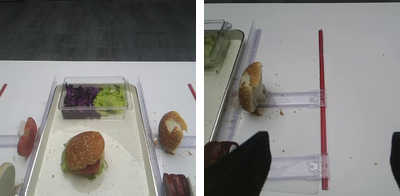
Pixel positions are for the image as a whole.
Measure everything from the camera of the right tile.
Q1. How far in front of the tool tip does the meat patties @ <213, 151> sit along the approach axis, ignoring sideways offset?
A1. roughly 12.7 cm

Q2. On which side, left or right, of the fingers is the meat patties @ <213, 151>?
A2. left

